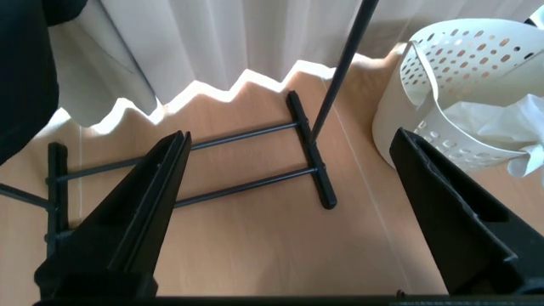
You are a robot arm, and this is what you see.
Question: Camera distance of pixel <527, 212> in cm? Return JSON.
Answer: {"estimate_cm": 86.6}

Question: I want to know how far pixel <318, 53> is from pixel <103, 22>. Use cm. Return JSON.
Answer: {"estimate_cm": 67.0}

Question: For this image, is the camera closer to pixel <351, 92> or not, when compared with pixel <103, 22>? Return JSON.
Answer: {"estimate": false}

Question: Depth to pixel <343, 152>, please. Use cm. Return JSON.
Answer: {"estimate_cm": 93.1}

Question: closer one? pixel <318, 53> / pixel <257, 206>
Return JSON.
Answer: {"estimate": "pixel <257, 206>"}

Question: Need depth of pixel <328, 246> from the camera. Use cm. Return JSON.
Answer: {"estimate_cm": 80.3}

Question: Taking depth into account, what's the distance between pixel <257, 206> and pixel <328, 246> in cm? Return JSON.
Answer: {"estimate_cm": 23.7}

